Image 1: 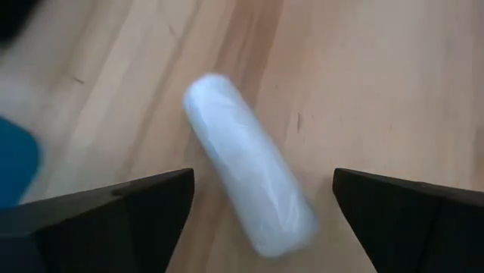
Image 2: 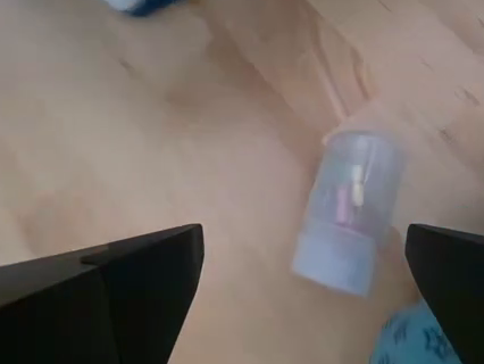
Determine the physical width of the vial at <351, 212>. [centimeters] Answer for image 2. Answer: Probably around 3.8 cm.
